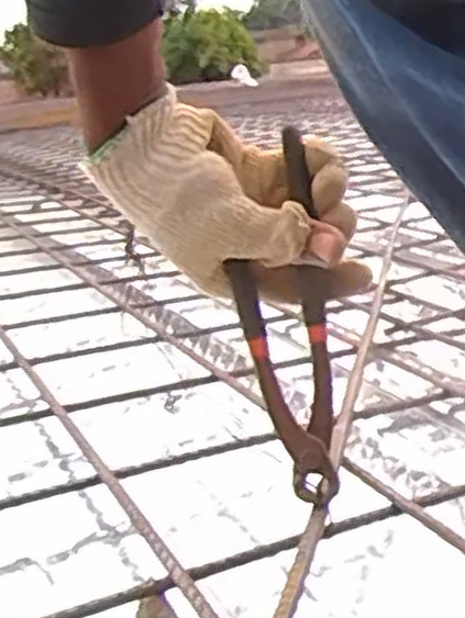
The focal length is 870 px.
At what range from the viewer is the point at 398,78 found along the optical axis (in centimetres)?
29.1

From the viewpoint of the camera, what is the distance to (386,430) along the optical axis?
69.2 centimetres

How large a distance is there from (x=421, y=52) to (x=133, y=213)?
240mm

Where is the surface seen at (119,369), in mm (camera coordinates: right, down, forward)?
(-154, 83, 1209)

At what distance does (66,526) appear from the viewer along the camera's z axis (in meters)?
0.61

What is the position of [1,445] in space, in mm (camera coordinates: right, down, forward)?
(-188, 112, 729)

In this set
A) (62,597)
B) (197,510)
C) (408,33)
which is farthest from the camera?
(197,510)

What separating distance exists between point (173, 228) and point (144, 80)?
80 millimetres

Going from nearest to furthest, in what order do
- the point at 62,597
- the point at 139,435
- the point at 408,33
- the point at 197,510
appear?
the point at 408,33, the point at 62,597, the point at 197,510, the point at 139,435

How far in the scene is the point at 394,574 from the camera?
2.191 feet

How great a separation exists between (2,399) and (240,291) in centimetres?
44.3

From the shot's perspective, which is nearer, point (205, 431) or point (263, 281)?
point (263, 281)

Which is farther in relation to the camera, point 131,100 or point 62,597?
point 62,597

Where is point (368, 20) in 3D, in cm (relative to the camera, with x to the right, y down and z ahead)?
(4.4, -9.2, 27.9)

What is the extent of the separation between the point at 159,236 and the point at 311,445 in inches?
5.88

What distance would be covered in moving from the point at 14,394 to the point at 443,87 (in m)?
0.67

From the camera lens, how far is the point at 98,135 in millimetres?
471

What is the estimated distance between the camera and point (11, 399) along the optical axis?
0.87 meters

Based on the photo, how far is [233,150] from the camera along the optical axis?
52.8cm

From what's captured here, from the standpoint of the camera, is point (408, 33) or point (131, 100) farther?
point (131, 100)

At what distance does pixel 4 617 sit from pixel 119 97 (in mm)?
344

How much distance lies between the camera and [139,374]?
121.3 centimetres

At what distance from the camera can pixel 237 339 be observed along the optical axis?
3.121 ft
